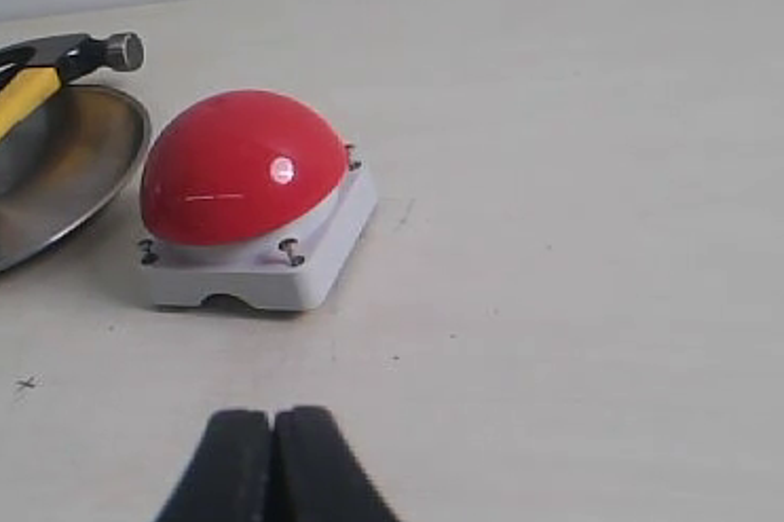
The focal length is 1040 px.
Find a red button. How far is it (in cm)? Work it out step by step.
Pixel: (244, 163)
Endpoints: (142, 206), (328, 126)
Apparent size = √((328 − 142)² + (206 − 126)²) = 202 px
Physical size ≈ 8.6 cm
Distance from the camera = focal length × physical size ÷ apparent size = 1040 × 8.6 ÷ 202 = 44.3 cm
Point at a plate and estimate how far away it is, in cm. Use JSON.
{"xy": [68, 157], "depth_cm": 60.2}
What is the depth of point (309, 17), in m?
0.69
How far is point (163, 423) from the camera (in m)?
0.40
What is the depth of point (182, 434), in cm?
38.9
